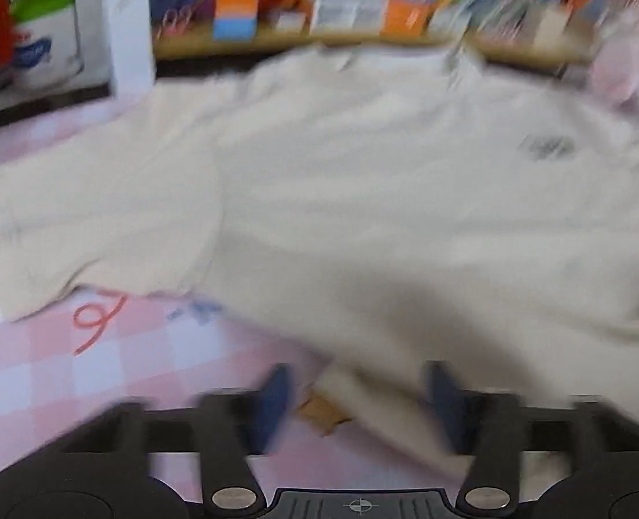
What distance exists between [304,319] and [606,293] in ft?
0.65

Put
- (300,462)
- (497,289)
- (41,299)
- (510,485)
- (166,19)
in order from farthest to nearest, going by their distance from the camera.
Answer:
1. (166,19)
2. (497,289)
3. (41,299)
4. (300,462)
5. (510,485)

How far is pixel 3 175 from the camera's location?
0.907 ft

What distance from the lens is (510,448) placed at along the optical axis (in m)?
0.07

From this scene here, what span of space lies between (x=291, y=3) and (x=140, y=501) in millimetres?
497

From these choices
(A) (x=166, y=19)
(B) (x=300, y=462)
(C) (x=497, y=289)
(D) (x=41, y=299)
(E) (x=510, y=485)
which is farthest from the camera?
(A) (x=166, y=19)

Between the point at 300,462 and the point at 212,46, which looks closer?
the point at 300,462

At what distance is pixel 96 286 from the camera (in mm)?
214

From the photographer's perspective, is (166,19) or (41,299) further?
(166,19)

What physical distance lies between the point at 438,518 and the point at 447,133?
1.164 feet

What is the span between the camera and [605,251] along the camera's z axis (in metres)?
0.27

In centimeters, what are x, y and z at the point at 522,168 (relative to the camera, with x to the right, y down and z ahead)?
(17.4, -8.0, 33.7)

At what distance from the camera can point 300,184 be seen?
0.29 meters

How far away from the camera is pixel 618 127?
0.47 metres

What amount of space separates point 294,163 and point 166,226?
0.344 ft

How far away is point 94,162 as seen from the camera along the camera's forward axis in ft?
0.95

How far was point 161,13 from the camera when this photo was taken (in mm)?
390

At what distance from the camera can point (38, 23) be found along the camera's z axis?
33.1cm

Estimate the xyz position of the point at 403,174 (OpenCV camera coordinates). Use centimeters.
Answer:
(6.1, -6.2, 30.8)

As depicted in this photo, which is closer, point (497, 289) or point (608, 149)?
point (497, 289)

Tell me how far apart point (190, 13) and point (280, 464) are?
0.44 m

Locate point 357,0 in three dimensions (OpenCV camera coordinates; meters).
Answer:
(0.035, -0.283, 0.411)

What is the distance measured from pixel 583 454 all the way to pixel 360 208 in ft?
0.74
